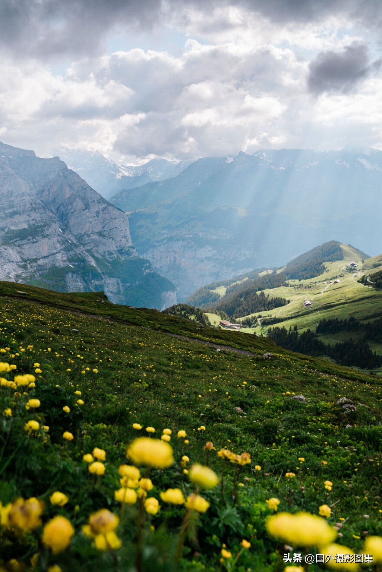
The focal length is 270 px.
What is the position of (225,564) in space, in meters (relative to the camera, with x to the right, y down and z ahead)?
(0.36, 2.88, 2.80)

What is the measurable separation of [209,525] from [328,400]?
15.5 metres

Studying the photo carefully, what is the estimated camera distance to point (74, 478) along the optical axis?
2.99 meters

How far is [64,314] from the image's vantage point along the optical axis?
113 feet

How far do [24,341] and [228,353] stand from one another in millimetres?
26972

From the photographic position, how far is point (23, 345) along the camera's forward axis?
12961mm

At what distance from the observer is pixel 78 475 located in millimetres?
2982

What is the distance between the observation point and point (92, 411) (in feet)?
23.2

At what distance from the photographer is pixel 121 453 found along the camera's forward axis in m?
4.63

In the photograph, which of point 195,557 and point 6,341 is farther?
point 6,341

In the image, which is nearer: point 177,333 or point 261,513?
point 261,513

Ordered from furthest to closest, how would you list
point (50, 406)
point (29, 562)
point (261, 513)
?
1. point (50, 406)
2. point (261, 513)
3. point (29, 562)

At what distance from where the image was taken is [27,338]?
14.9 metres

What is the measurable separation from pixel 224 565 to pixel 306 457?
263 inches

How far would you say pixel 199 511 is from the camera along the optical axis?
2.51 metres

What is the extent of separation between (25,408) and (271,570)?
11.3 ft

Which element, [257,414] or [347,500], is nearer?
[347,500]

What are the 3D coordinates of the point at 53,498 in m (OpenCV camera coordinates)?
(-1.12, 1.73, 2.21)

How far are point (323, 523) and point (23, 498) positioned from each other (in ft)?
8.48

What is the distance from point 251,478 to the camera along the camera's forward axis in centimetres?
609

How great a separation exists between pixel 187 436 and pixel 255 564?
4.71 metres

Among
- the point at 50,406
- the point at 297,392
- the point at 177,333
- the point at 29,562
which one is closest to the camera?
the point at 29,562

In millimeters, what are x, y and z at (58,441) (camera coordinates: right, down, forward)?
(-2420, 2854, 4973)
